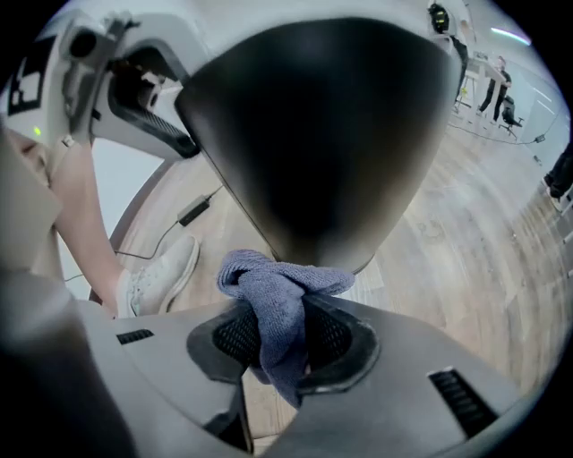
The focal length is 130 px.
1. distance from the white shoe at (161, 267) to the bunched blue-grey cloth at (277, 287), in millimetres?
323 mm
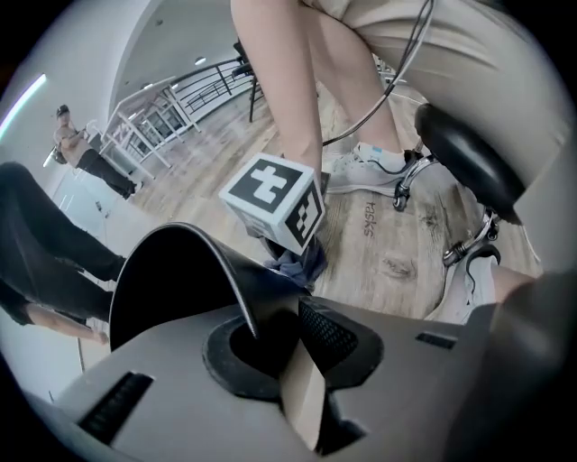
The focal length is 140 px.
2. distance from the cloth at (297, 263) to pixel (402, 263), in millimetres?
236 mm
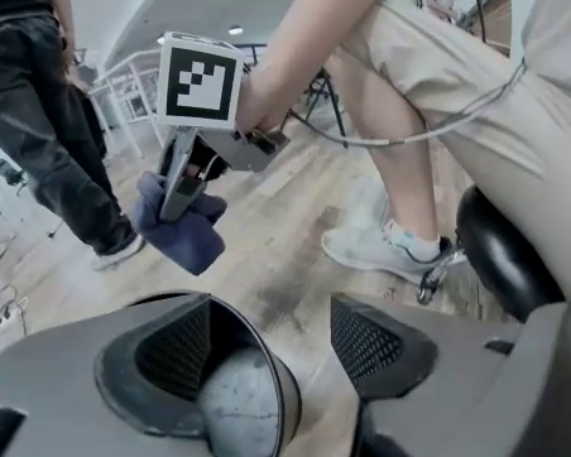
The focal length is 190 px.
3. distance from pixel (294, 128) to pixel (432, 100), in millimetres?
1177 mm
